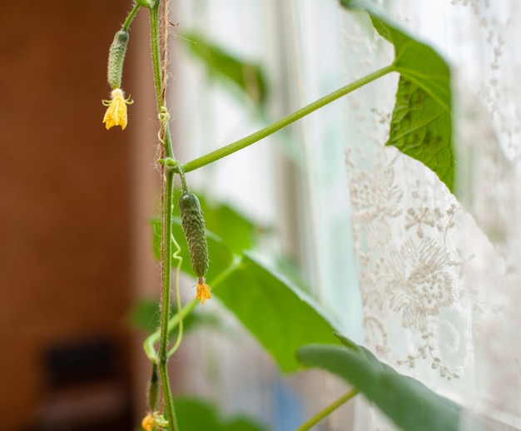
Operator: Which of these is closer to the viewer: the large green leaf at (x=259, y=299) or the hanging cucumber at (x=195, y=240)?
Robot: The hanging cucumber is in front.
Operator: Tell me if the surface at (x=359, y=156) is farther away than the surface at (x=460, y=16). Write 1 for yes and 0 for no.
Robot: 1
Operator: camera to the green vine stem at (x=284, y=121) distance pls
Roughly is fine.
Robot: Its depth is about 41 cm.
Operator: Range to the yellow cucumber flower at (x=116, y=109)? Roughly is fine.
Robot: 41 cm from the camera.
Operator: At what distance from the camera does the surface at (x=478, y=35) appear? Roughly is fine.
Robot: Somewhere near 45 cm.
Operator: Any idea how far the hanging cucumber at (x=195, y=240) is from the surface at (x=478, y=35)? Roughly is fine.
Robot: My estimate is 19 cm.
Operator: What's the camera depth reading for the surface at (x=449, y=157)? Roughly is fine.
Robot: Approximately 46 cm.
